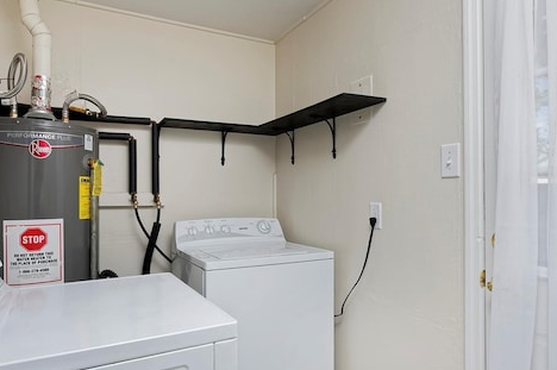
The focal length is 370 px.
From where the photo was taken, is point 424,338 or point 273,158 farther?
point 273,158

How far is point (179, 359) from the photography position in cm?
92

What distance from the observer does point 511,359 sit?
3.83 ft

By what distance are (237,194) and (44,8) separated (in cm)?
153

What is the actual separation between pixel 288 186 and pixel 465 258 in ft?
4.47

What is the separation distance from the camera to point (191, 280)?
183 cm

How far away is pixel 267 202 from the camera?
8.80 ft

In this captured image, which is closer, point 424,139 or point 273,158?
point 424,139

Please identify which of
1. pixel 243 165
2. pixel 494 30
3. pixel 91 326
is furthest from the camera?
pixel 243 165

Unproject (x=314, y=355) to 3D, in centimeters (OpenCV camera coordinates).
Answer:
(19, 88, 187)

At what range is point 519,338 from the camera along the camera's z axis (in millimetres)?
1151

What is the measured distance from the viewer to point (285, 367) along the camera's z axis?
1.79 m

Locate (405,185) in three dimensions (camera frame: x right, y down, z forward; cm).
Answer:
(56, 0, 163)

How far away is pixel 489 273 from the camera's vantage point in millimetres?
1304

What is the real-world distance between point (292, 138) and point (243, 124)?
0.36m

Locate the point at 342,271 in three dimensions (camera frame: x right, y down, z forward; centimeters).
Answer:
(35, 48, 200)

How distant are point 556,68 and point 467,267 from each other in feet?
2.32

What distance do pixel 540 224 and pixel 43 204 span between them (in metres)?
1.85

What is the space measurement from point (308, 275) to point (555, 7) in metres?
1.41

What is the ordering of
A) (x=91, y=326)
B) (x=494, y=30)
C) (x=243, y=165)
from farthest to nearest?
(x=243, y=165) → (x=494, y=30) → (x=91, y=326)

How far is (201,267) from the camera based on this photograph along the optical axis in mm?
1680

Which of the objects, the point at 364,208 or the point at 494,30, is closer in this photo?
the point at 494,30

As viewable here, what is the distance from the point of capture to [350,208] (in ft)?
6.42
